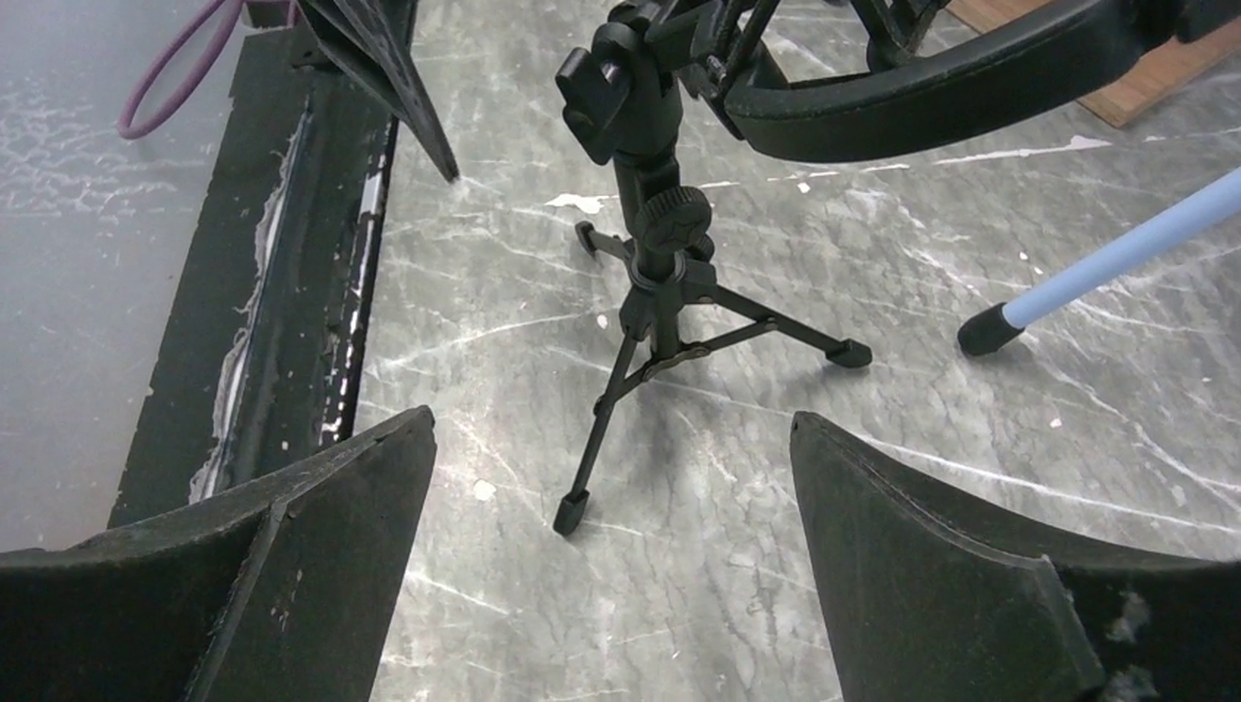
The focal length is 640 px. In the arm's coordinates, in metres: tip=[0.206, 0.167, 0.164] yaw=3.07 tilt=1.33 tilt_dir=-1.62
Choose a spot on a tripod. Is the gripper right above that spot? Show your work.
Tripod: at (613, 81)
Going straight down, the gripper lands at: (653, 541)
Error right in the image: about 0.004 m
Error up in the image: about 0.080 m
Image right, in the arm's axes = (cos(yaw), sin(yaw)) = (cos(3.07), sin(3.07)) = (-0.997, 0.072)
Image up, in the arm's axes = (-sin(yaw), cos(yaw)) = (-0.072, -0.997)
Move = error right * image right + error up * image up = 0.004 * (-0.997, 0.072) + 0.080 * (-0.072, -0.997) = (-0.010, -0.079) m
New position = tip + move = (0.206, 0.167) + (-0.010, -0.079) = (0.196, 0.088) m
Length of the move = sqrt((-0.010)^2 + (-0.079)^2) = 0.080 m
Lined up (within 0.02 m)? 0.080 >= 0.02, so no
